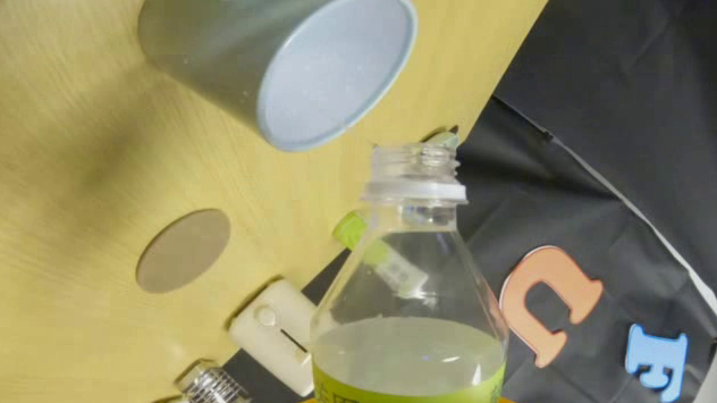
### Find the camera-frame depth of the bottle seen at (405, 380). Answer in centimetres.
The bottle seen at (405, 380) has a depth from the camera of 8.0 cm.

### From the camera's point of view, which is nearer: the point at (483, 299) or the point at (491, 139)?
Of the point at (483, 299) and the point at (491, 139), the lower depth value goes to the point at (483, 299).

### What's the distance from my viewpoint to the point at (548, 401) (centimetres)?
Along the camera's viewing axis, the point at (548, 401) is 71.9 cm out.

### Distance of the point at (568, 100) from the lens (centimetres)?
The photo places the point at (568, 100) at a depth of 86.6 cm.

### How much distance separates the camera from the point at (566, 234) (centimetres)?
In camera coordinates, the point at (566, 234) has a depth of 87.3 cm.

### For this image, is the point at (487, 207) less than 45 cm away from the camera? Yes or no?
No.

